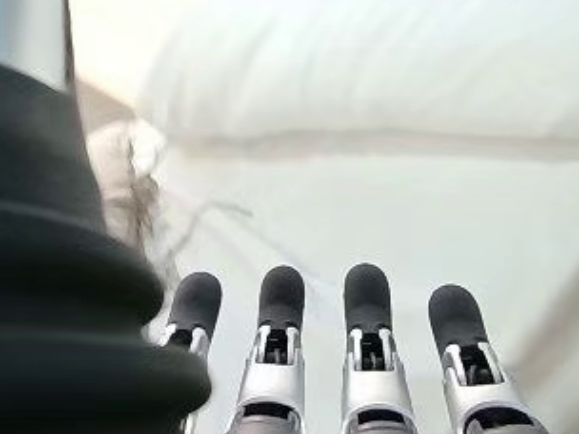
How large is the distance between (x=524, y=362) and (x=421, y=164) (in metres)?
0.206

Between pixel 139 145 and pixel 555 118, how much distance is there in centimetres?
108.5

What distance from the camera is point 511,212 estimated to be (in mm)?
441

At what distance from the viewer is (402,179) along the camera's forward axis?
1.798ft

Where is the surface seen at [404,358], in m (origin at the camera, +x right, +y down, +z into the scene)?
(0.092, 0.115, 0.459)

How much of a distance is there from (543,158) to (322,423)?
0.925ft

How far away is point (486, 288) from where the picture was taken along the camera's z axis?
431 millimetres

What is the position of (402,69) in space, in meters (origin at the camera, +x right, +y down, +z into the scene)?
(0.097, -0.128, 0.498)

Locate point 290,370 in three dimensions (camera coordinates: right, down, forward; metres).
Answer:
(0.000, 0.038, 0.139)

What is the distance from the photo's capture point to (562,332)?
398 mm

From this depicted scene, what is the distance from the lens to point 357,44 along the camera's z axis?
554 millimetres

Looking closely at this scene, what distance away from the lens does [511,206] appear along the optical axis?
44.4 cm

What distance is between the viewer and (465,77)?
0.443 m

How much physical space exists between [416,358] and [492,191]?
14.7 centimetres

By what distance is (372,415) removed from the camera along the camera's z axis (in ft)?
0.397

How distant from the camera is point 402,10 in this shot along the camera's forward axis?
51.5cm

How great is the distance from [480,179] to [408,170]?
0.279 feet
